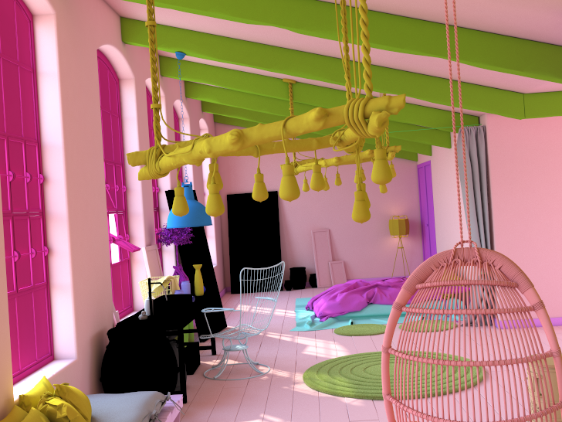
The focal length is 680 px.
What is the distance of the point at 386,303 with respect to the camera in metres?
10.8

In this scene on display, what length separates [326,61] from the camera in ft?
25.2

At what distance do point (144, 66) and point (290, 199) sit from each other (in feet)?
20.3

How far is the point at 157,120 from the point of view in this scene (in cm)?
418

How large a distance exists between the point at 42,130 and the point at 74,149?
335mm

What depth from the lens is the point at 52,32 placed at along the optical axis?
18.7 ft

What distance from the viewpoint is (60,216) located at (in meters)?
5.72

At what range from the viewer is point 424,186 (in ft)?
47.8

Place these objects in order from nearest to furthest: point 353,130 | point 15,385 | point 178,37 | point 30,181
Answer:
point 353,130 → point 15,385 → point 30,181 → point 178,37

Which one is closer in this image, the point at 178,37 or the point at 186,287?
the point at 178,37

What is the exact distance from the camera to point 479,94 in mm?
7609

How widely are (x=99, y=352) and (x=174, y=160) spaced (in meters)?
3.07

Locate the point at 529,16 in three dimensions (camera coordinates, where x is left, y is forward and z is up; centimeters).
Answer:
(-184, 503, 144)

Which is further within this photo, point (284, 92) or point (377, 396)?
point (284, 92)

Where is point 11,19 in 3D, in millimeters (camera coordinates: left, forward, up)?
(2103, 5323, 1490)

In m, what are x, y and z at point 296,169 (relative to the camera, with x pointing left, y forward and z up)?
(-0.21, 9.61, 0.58)

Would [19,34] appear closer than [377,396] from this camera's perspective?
Yes

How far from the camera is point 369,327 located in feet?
32.5

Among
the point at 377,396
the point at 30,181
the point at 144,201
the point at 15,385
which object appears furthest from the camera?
the point at 144,201

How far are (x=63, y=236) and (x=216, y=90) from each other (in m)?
6.50

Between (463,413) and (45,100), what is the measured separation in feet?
14.5

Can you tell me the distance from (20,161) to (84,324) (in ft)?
5.01

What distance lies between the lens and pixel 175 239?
8.42 m
